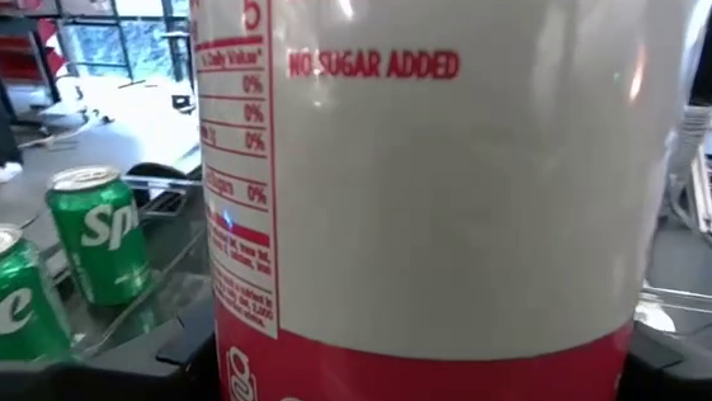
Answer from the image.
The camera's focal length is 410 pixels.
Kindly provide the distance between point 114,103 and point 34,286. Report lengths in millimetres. 4208 millimetres
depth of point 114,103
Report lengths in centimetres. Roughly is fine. 382 centimetres
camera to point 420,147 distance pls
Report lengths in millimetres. 45 millimetres
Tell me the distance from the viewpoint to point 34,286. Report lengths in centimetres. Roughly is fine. 26 centimetres
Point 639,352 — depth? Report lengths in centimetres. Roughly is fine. 6 centimetres
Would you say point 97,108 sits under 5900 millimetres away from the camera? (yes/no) Yes
